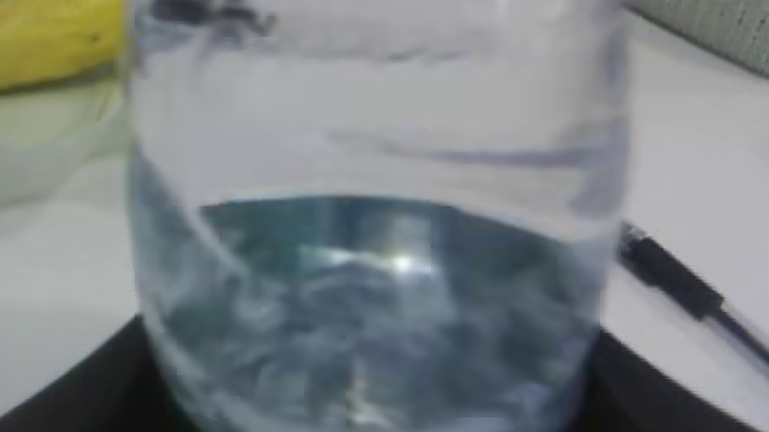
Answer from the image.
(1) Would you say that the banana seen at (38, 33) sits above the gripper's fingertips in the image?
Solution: yes
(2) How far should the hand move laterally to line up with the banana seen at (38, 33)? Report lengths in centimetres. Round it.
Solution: 13 centimetres to the left
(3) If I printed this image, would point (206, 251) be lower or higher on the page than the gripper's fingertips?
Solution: higher
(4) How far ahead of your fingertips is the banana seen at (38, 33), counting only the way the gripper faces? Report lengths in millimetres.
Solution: 160 millimetres
